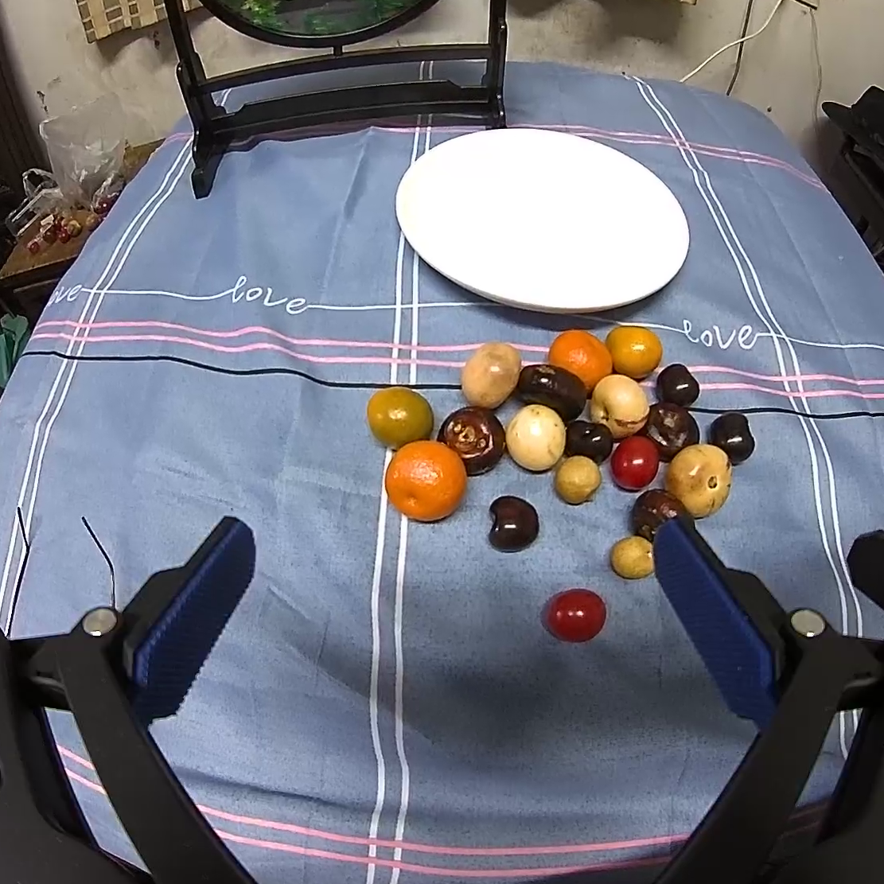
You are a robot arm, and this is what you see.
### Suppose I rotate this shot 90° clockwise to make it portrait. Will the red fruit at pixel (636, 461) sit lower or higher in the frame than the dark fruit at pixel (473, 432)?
Lower

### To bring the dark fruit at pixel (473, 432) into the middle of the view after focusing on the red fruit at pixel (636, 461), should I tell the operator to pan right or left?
Left

